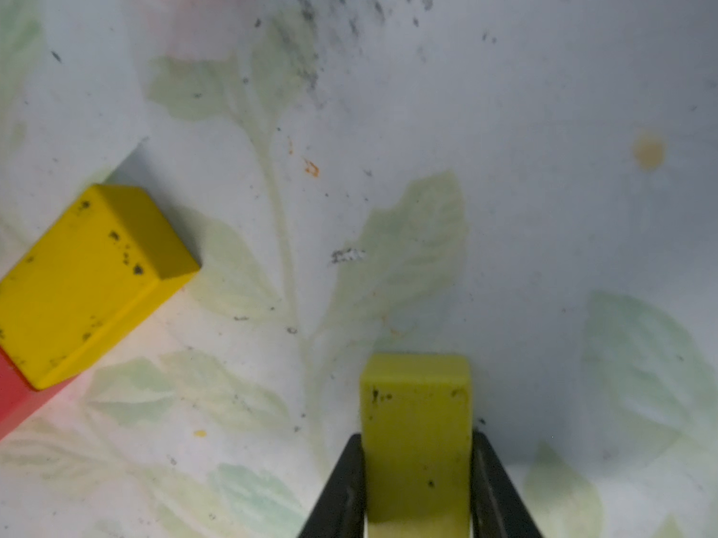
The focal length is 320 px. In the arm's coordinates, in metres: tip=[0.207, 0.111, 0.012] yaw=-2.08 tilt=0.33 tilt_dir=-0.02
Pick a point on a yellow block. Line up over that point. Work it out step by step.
Yellow block: at (414, 396)
Spot straight below the gripper: (408, 442)
Offset right in the image ≈ 0.004 m
Offset up in the image ≈ 0.022 m
Image right, in the arm's axes = (cos(yaw), sin(yaw)) = (cos(-2.08), sin(-2.08)) = (-0.487, -0.873)
Image up, in the arm's axes = (-sin(yaw), cos(yaw)) = (0.873, -0.487)
Move = offset right * image right + offset up * image up = 0.004 * (-0.487, -0.873) + 0.022 * (0.873, -0.487) = (0.017, -0.014) m
New position = tip + move = (0.207, 0.111) + (0.017, -0.014) = (0.224, 0.097) m
Length of the move = sqrt(0.017^2 + (-0.014)^2) = 0.022 m
Lined up before the move (within 0.02 m)? 0.022 >= 0.02, so no
